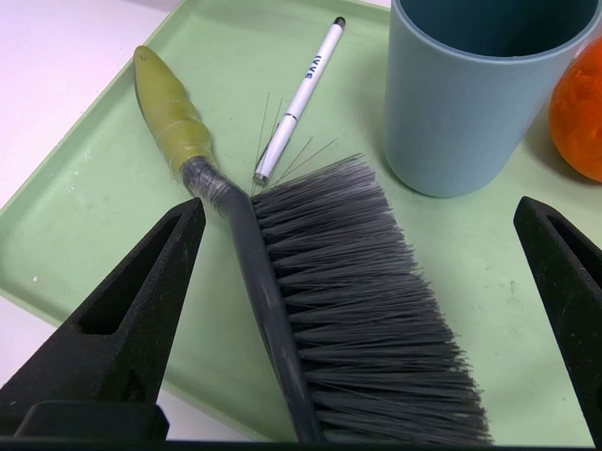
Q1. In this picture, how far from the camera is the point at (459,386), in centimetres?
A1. 13.7 centimetres

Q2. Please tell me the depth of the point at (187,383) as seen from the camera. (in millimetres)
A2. 198 millimetres

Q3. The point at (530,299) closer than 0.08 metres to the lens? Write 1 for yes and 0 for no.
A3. 0

